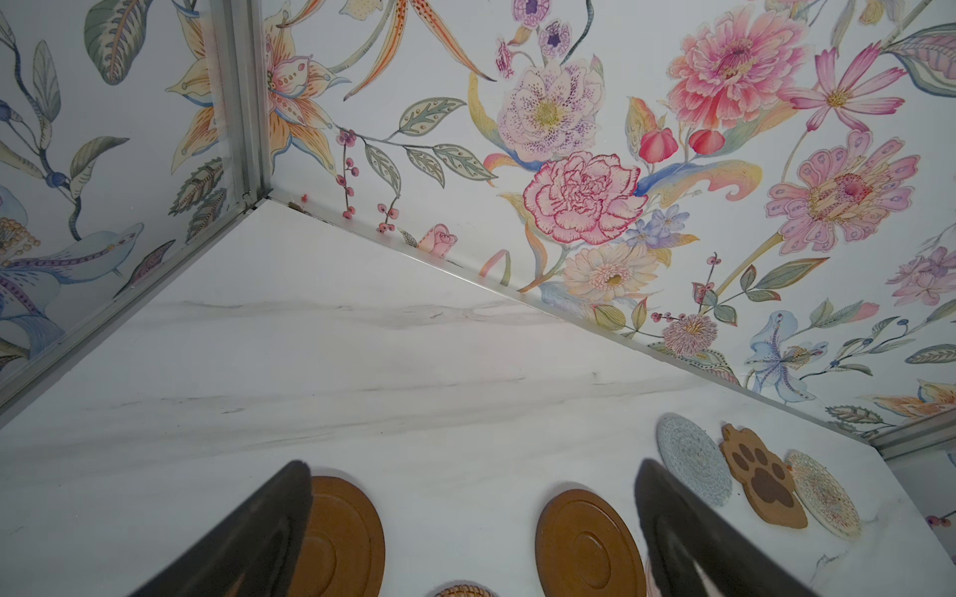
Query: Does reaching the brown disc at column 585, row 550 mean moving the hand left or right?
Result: right
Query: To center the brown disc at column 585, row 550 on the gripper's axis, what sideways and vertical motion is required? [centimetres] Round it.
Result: 11 right, then 26 down
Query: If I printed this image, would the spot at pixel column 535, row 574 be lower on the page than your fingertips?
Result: yes
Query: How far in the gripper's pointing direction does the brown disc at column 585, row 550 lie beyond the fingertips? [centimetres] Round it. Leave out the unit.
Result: 12
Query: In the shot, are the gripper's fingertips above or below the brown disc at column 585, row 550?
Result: above
